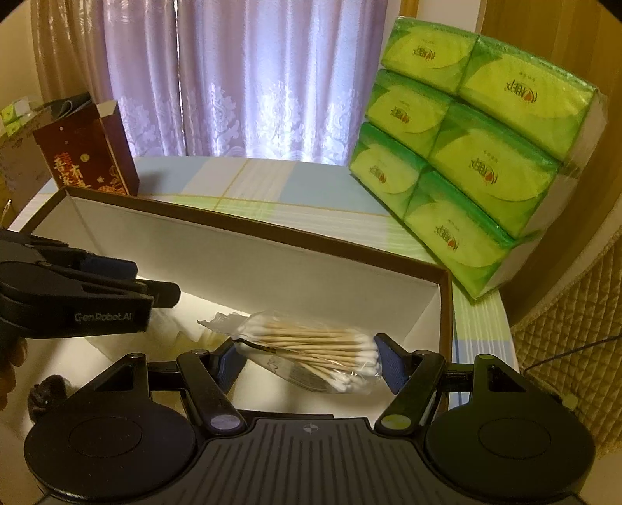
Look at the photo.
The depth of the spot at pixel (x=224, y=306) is 26.3 cm.
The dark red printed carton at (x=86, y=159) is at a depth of 26.0 cm.
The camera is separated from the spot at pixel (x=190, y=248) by 20.7 cm.
